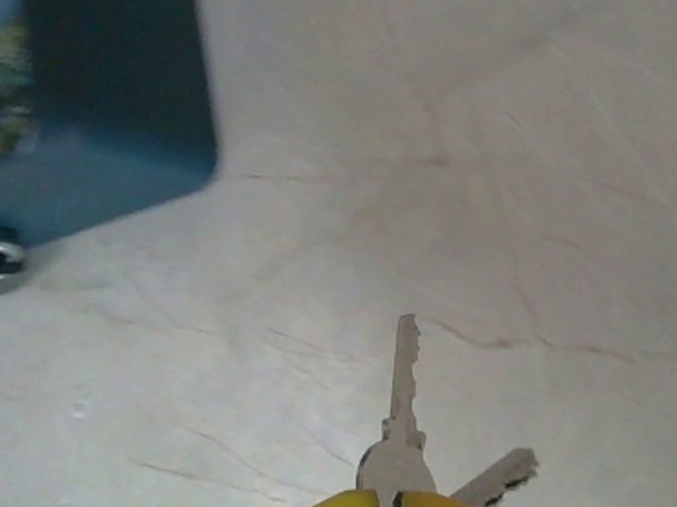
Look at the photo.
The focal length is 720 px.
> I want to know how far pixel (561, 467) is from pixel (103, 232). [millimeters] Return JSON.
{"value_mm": 176}
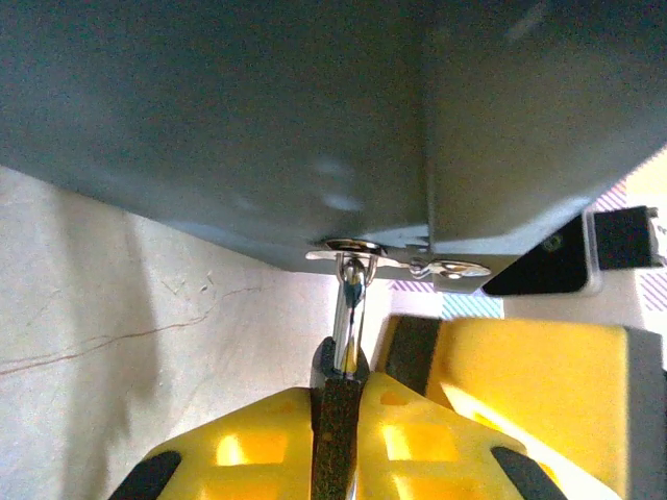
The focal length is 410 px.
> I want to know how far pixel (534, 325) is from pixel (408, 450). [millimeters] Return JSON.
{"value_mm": 36}
